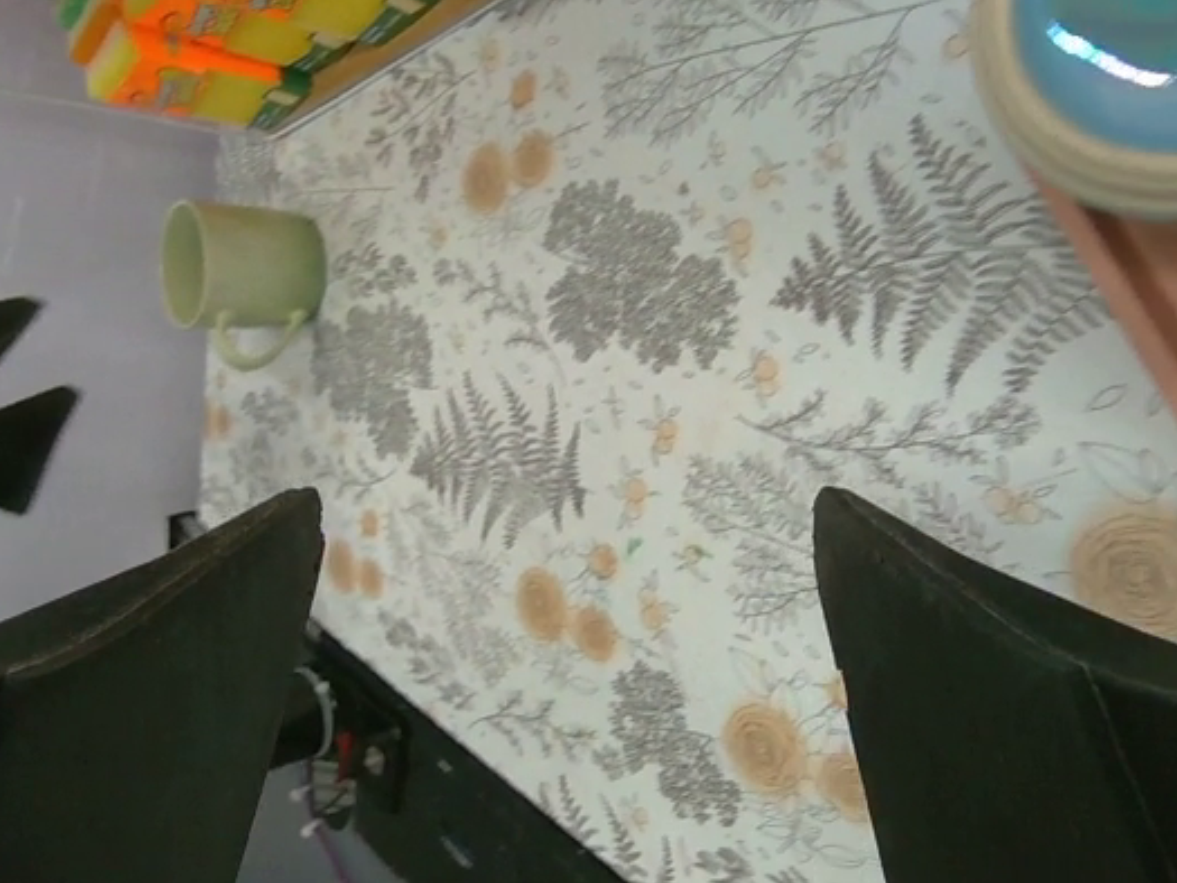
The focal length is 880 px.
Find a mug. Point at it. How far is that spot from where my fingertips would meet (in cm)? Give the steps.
Where the fingertips would meet: pixel (564, 508), depth ≈ 14.9 cm
Mug: pixel (241, 263), depth ≈ 58.1 cm
Forward = object depth − fingertip depth = 58.1 − 14.9 = 43.2 cm
Right of the fingertips ≈ -21.8 cm
Down from the fingertips ≈ -10.6 cm
Total distance = √(forward² + right² + down²) = √(43.2² + (-21.8)² + (-10.6)²) = 49.5 cm
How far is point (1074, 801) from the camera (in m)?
0.071
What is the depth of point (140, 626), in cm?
8.8
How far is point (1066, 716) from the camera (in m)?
0.072
